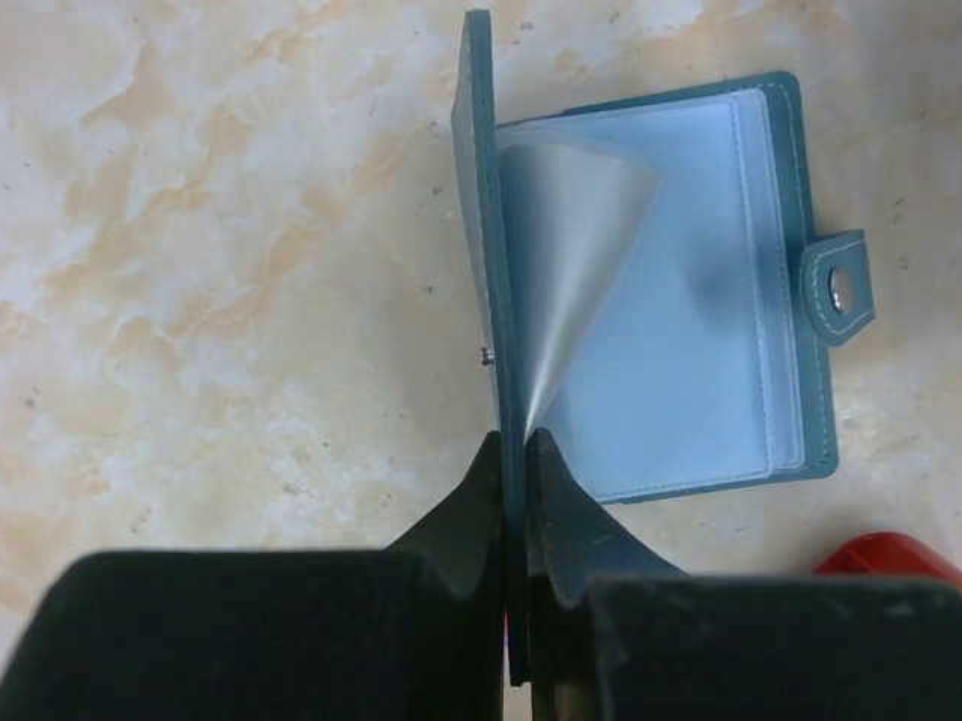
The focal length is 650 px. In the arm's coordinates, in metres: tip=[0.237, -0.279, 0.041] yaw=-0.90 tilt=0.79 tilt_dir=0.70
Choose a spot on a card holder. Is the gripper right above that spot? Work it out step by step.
Card holder: pixel (672, 299)
Where the gripper would land: (524, 422)
Gap right in the picture ≈ 0.037 m
Gap up in the picture ≈ 0.034 m
Picture right, in the arm's axes = (cos(yaw), sin(yaw)) = (cos(-0.90), sin(-0.90)) = (0.622, -0.783)
Picture up, in the arm's axes = (-sin(yaw), cos(yaw)) = (0.783, 0.622)
Move = gap right * picture right + gap up * picture up = 0.037 * (0.622, -0.783) + 0.034 * (0.783, 0.622) = (0.050, -0.008) m
New position = tip + move = (0.237, -0.279) + (0.050, -0.008) = (0.287, -0.287) m
Distance to move = sqrt(0.050^2 + (-0.008)^2) = 0.051 m
Lined up (within 0.02 m)? 0.051 >= 0.02, so no
